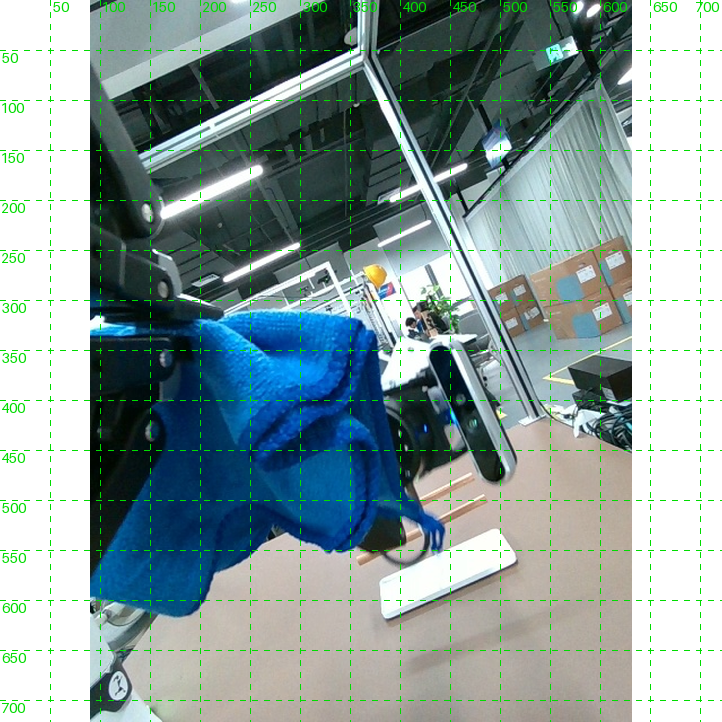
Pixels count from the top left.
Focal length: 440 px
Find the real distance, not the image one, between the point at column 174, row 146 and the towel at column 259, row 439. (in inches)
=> Estimated: 61.1 in.
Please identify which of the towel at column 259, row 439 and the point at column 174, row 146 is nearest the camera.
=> The towel at column 259, row 439, it seems.
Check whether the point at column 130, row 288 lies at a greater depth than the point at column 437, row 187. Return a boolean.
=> False
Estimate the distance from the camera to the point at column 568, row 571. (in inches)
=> 25.1 in, roughly.
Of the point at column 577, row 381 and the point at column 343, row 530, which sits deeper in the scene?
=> The point at column 577, row 381 is farther.
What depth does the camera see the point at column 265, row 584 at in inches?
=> Somewhere near 40.6 in.
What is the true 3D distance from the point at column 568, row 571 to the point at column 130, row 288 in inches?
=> I get 28.5 in.
